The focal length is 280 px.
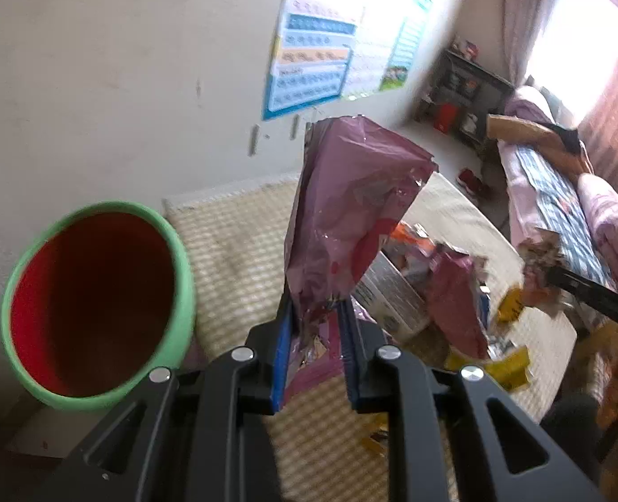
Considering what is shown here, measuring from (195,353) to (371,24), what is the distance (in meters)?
1.042

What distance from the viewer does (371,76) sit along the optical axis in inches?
38.14

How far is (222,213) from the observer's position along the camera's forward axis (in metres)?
0.336

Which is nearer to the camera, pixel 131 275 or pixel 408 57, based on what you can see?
pixel 131 275

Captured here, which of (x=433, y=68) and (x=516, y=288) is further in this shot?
(x=433, y=68)

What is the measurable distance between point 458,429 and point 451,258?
0.185 metres

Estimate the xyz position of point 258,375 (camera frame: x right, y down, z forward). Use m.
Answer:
(-0.015, 0.038, 0.076)

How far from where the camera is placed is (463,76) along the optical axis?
5.936ft

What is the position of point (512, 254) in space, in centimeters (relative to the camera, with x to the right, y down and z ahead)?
(39.3, 1.3, 42.5)

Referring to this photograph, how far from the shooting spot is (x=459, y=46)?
1.702 m

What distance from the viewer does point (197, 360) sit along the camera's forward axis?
0.230m

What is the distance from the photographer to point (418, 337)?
27.9 cm

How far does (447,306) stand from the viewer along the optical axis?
0.741 feet

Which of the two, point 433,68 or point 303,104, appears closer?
point 303,104

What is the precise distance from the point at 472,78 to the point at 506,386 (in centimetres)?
262.2

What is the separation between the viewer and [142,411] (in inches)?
2.26

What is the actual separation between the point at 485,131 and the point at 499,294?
2288mm

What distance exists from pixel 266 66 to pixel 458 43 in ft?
7.791

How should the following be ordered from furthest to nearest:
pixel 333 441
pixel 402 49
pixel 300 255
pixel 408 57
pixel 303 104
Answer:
pixel 408 57, pixel 402 49, pixel 303 104, pixel 333 441, pixel 300 255

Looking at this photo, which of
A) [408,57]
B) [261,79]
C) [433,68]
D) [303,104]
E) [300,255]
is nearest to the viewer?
[300,255]

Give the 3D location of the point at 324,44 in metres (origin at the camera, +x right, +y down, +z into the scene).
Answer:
(0.038, -0.573, 0.610)

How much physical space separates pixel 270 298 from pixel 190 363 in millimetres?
106

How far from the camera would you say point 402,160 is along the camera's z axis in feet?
0.361
